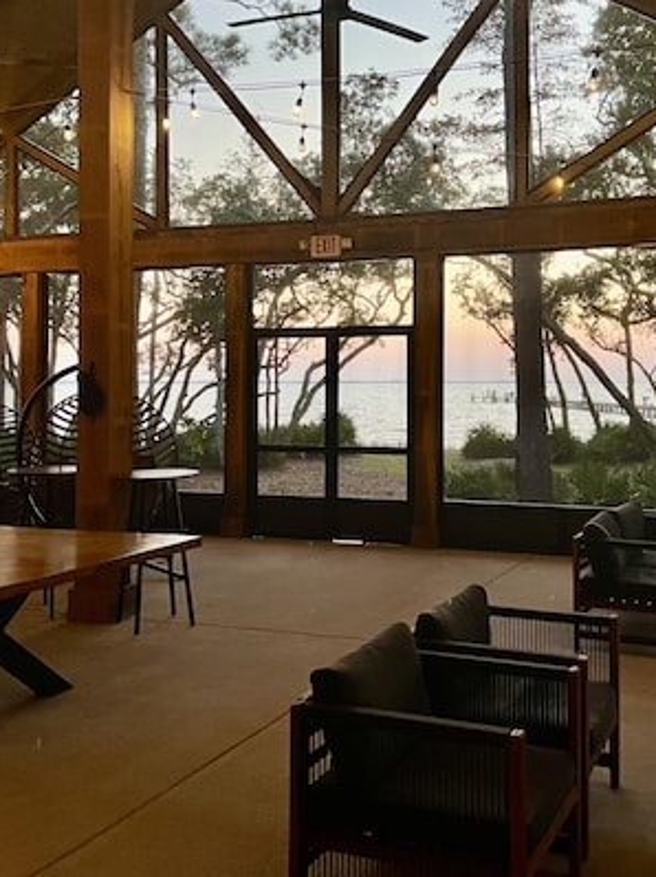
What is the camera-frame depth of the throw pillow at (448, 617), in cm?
342.2
